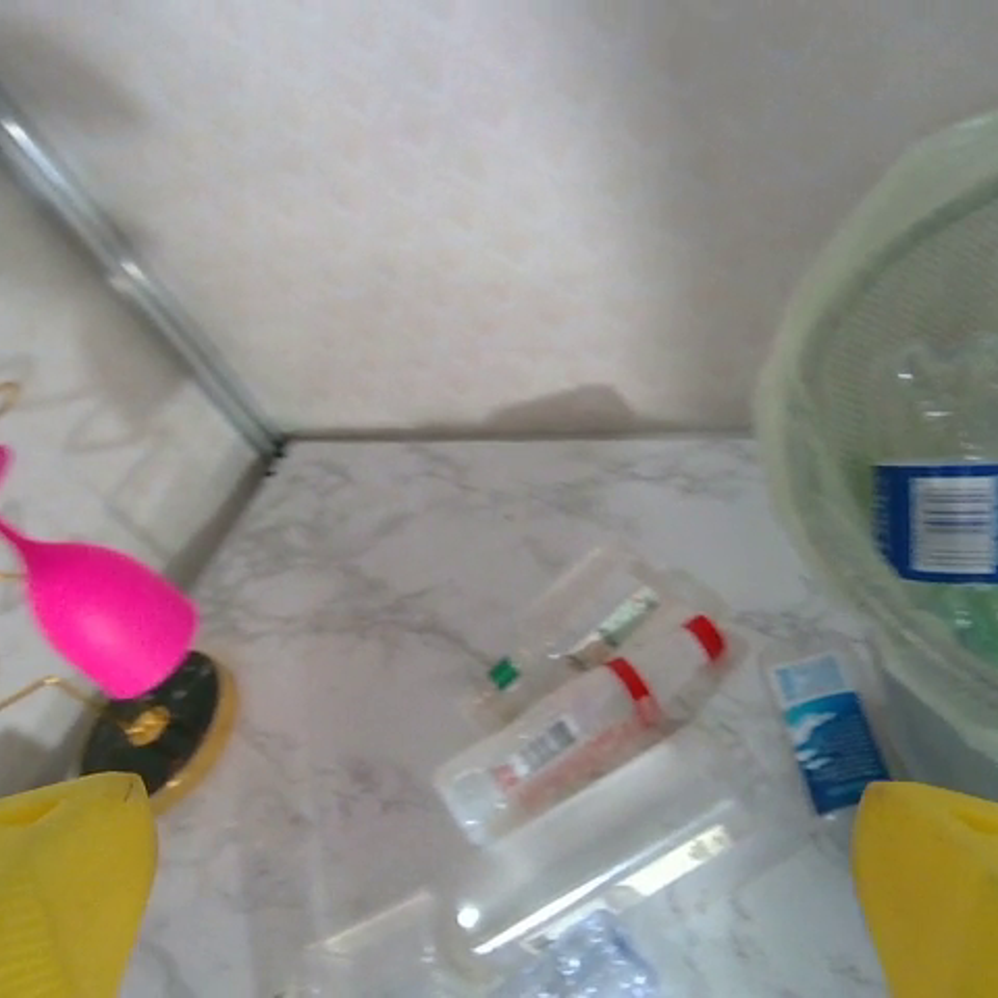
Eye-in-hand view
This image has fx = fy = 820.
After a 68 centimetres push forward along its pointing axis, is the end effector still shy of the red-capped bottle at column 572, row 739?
No.
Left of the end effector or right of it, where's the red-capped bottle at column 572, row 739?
From what I can see, right.
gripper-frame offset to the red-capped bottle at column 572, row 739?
Shift 4.1 centimetres right, 26.4 centimetres down and 32.4 centimetres forward.
